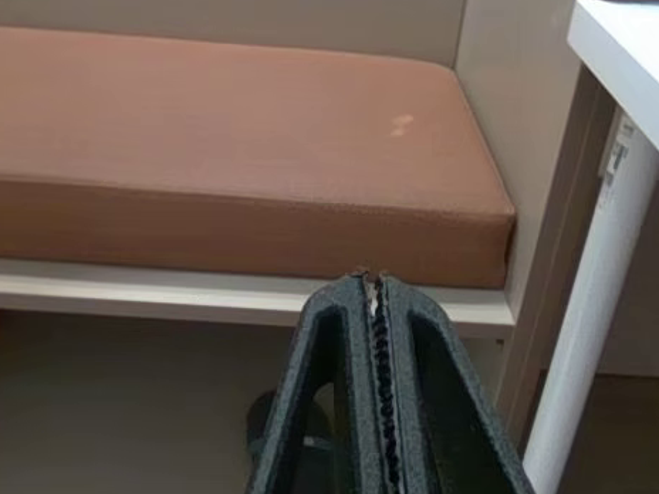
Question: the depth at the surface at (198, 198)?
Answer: 0.838 m

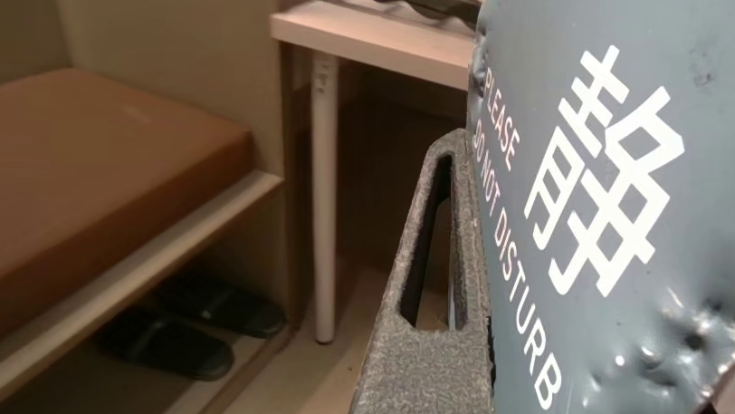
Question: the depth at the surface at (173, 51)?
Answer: 1.026 m

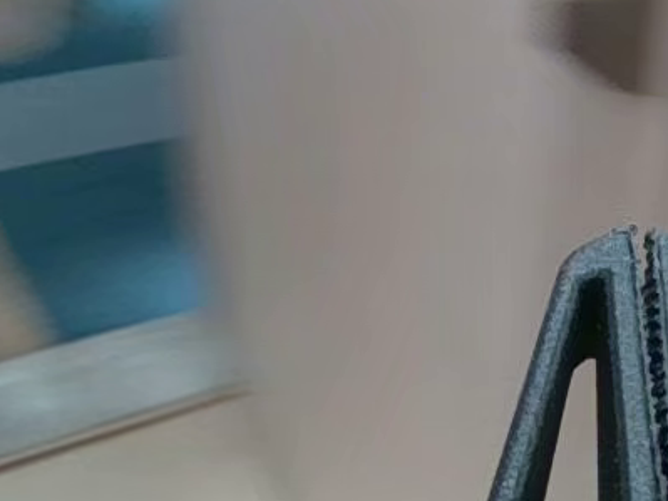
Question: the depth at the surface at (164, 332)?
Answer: 1.765 m

